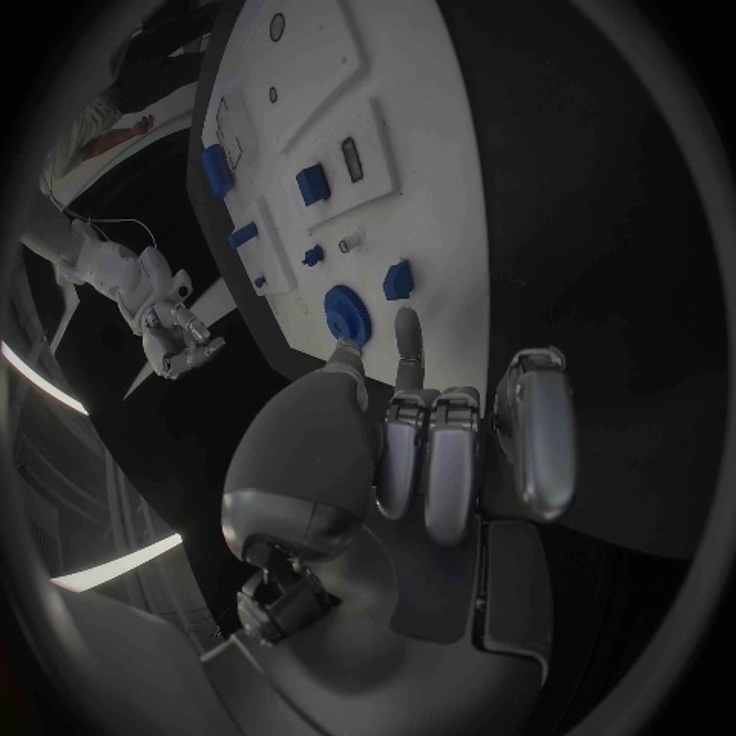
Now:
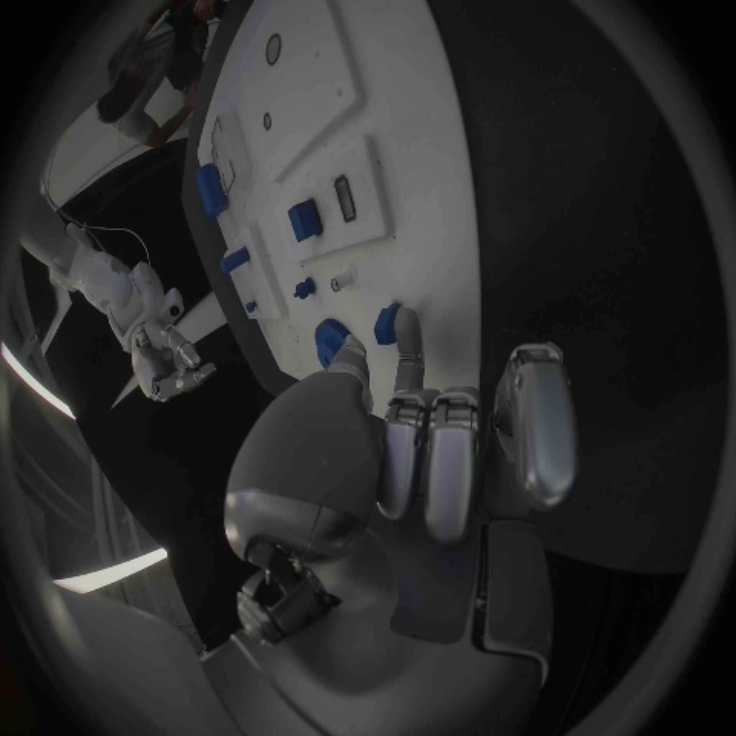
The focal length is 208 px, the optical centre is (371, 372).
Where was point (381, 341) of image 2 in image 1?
[389, 297]
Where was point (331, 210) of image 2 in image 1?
[339, 173]
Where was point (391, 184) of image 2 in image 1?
[397, 143]
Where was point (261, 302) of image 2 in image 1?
[269, 277]
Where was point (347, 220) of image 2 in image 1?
[354, 180]
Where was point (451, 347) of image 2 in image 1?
[460, 302]
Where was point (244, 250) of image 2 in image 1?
[252, 225]
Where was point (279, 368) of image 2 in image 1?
[289, 345]
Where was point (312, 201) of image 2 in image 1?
[319, 166]
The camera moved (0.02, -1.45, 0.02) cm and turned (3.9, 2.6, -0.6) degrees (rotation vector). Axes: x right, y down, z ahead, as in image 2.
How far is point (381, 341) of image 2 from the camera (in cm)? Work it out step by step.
Match in image 1: (389, 297)
Lens distortion: too large to triangulate
Estimated depth ~ 13.8 cm
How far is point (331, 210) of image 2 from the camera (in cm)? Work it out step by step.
Match in image 1: (339, 173)
Lens distortion: too large to triangulate
Estimated depth ~ 12.7 cm
